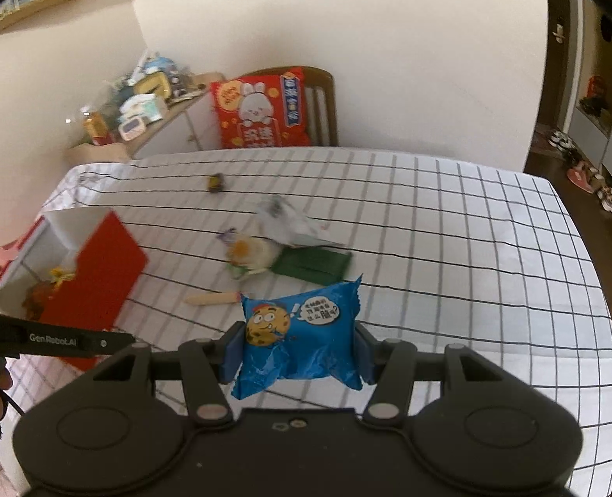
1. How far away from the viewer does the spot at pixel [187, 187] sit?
It's roughly 52.4cm from the lens.
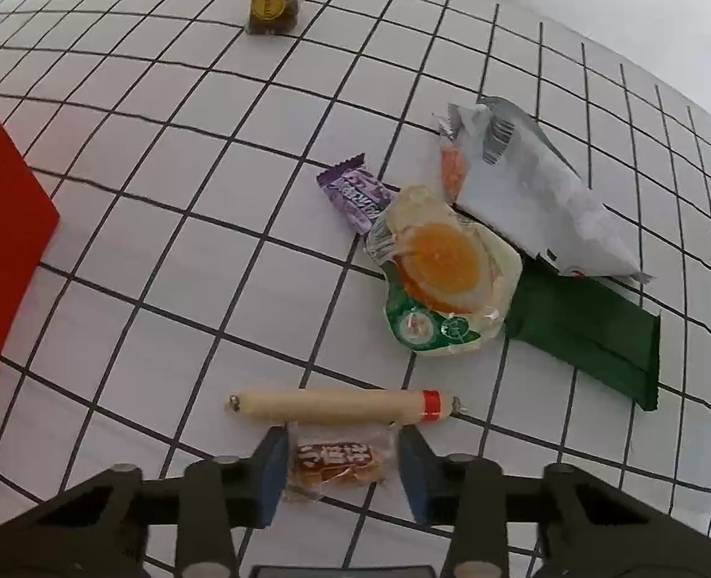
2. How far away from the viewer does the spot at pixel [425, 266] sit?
It's roughly 17.4cm from the lens.
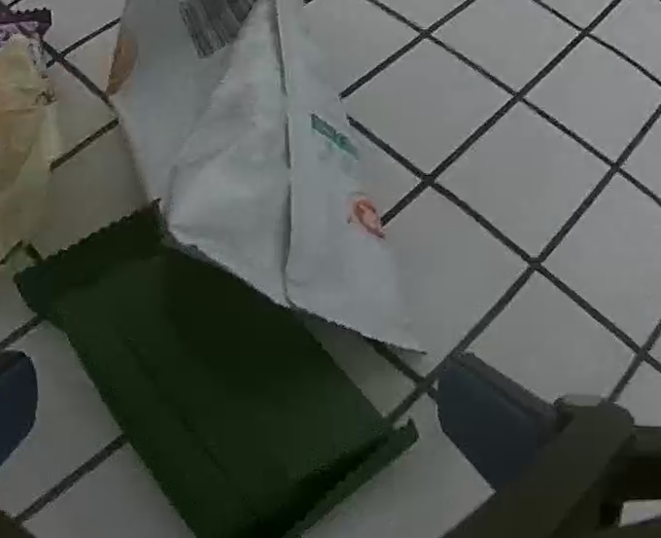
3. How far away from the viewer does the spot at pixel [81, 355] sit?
It's roughly 16.7cm from the lens.
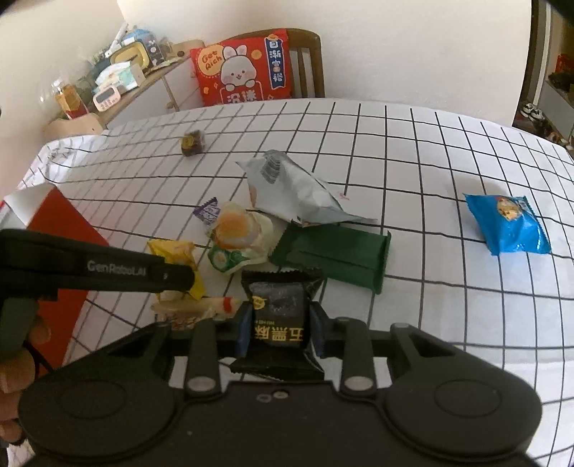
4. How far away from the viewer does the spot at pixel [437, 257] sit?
It's roughly 20.2cm from the lens.
